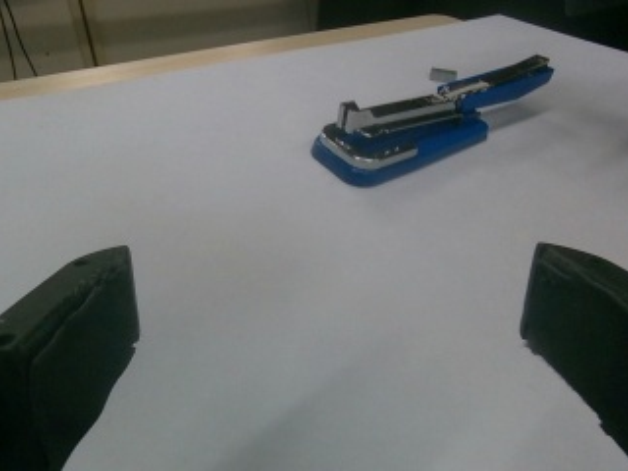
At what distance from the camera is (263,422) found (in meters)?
0.15

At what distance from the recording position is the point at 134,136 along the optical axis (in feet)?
0.94

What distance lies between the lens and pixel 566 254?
87mm

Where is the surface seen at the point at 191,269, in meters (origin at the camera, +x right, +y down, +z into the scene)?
(-0.059, 0.017, 0.202)

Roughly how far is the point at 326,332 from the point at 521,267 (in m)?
0.11

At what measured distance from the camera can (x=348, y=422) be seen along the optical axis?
0.15m

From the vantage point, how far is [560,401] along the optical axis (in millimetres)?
171

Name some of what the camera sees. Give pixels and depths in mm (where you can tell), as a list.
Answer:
- staple block (442, 75)
- stapler (420, 122): 287 mm

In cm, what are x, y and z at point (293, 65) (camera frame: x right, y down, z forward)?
(-2.1, -16.4, 41.0)

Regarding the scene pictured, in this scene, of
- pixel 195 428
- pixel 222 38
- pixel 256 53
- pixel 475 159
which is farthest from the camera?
pixel 222 38

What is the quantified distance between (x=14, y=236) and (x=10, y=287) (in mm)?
36

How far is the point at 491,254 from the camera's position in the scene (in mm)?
231

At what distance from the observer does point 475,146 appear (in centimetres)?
31.9

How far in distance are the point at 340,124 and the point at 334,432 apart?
0.590 feet

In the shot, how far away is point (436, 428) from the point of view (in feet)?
0.51

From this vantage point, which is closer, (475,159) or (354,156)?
(354,156)

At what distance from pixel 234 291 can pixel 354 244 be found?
0.227ft

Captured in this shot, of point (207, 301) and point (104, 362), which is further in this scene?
point (207, 301)
